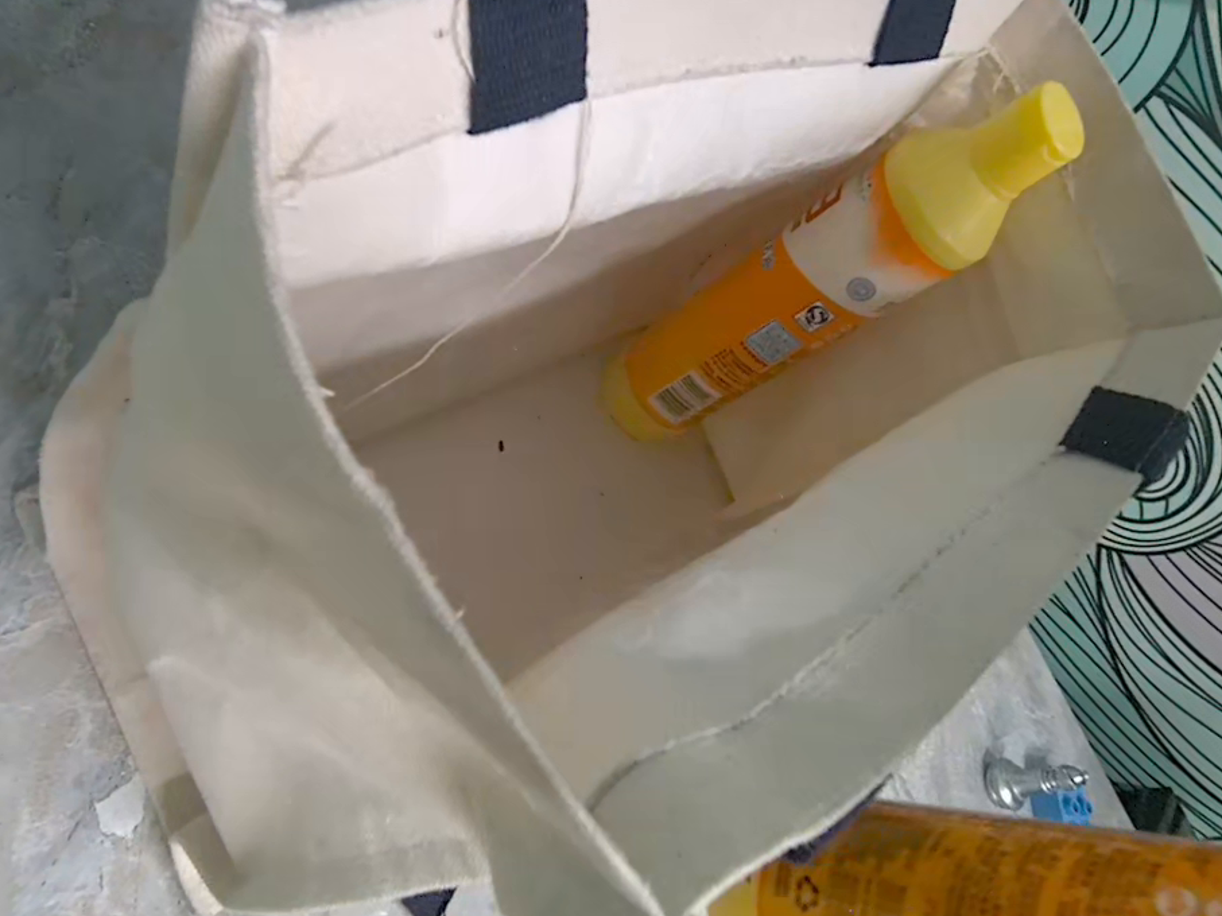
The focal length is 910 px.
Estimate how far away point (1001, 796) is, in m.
0.57
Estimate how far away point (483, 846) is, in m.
0.17
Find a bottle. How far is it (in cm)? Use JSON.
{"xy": [907, 221], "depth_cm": 33.9}
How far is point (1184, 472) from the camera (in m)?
0.62
